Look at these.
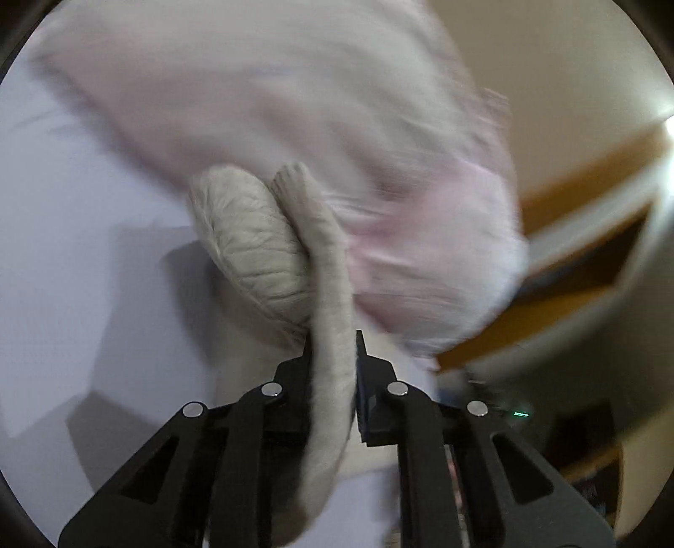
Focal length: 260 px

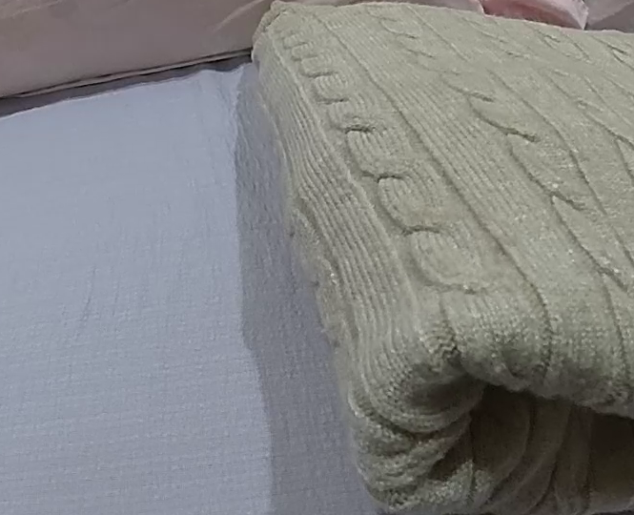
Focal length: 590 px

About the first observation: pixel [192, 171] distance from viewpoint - 8.0 in
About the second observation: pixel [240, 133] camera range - 9.5 in
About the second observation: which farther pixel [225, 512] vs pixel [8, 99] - pixel [8, 99]
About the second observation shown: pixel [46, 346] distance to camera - 5.8 in
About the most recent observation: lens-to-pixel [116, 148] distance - 9.2 in
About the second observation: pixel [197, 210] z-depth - 7.8 in
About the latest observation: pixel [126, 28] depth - 11.0 in
